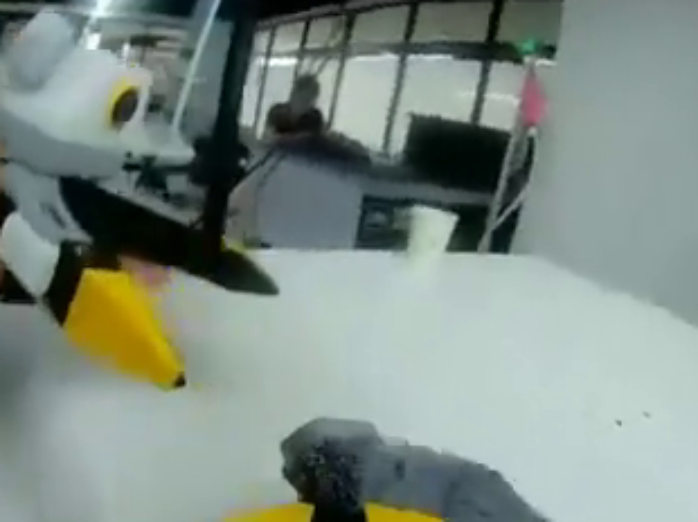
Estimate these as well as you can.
Need the farther of point (14, 361) and point (311, 131) from the camera.
point (311, 131)
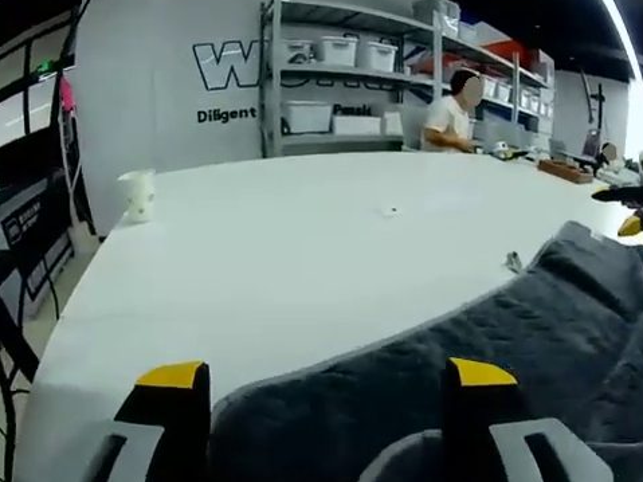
Need the farther of point (183, 157) and point (318, 275) from the camera.
point (183, 157)
